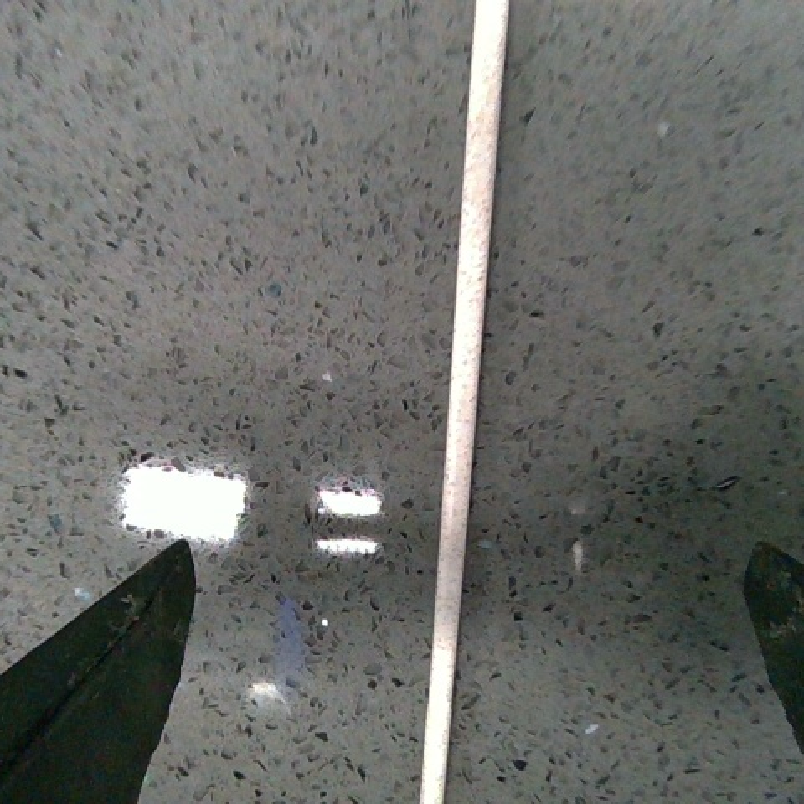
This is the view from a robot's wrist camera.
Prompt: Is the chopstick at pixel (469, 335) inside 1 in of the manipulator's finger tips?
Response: no

